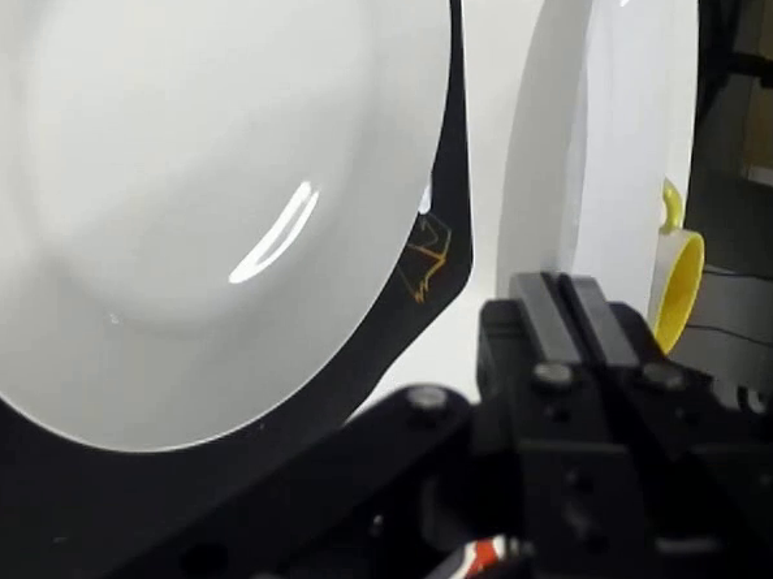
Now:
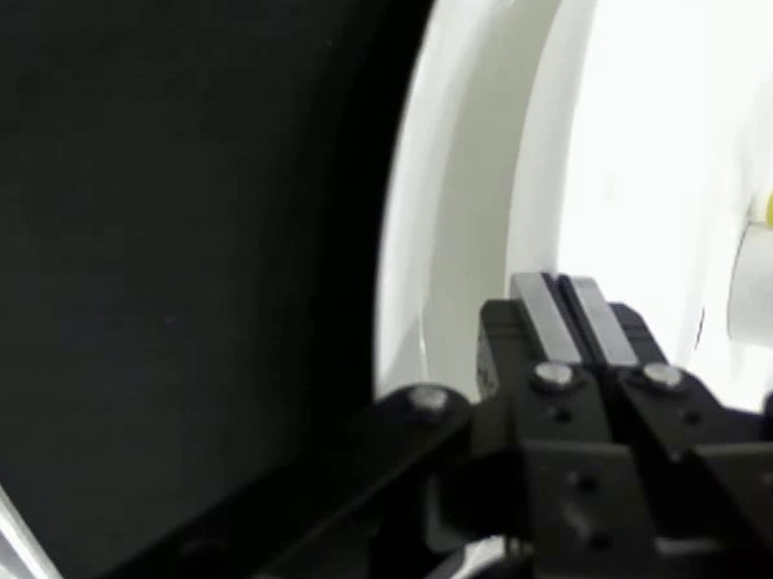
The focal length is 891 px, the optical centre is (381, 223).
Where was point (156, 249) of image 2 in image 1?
out of view
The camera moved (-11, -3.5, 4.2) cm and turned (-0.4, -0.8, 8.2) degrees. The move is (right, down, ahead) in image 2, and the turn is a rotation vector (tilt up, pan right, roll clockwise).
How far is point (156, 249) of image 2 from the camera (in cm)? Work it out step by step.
In image 1: out of view, so can't triangulate
Depth ≈ 14.8 cm
